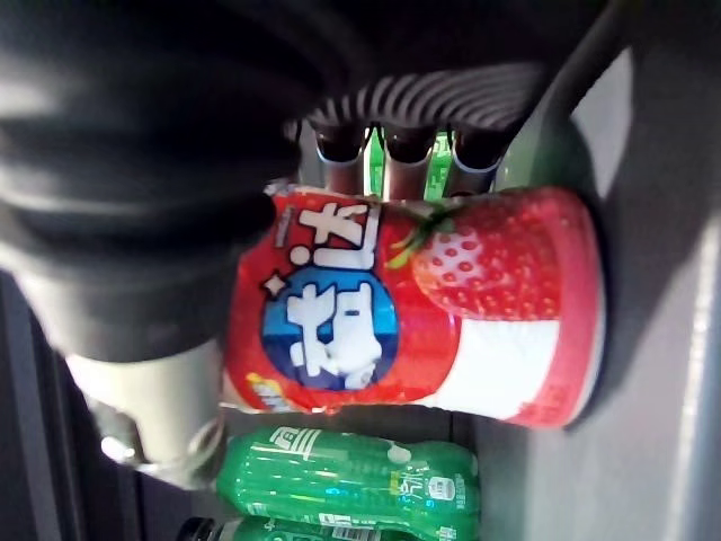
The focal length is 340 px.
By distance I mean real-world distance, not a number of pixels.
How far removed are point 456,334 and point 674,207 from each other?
44mm

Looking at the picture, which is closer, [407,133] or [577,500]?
[577,500]

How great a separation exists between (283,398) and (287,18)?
0.249ft

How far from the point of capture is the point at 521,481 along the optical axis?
0.449ft

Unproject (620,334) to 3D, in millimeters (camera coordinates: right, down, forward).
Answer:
(55, 10, 70)

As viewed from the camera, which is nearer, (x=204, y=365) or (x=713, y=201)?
(x=713, y=201)

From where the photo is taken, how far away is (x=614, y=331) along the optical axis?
0.232ft

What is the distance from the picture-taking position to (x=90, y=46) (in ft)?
0.109

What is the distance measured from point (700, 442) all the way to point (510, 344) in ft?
0.110

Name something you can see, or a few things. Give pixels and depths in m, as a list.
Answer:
- gum tub (418, 304): 0.079 m

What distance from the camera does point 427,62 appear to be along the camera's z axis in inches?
2.33

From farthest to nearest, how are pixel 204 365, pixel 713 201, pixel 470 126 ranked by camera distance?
pixel 470 126 > pixel 204 365 > pixel 713 201

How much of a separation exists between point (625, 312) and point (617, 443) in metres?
0.027

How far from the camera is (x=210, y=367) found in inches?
2.77

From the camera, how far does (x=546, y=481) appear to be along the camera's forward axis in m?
0.108

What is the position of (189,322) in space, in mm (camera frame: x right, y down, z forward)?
(-29, 7, 60)

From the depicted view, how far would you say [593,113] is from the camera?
81mm

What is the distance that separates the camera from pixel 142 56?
0.115 ft
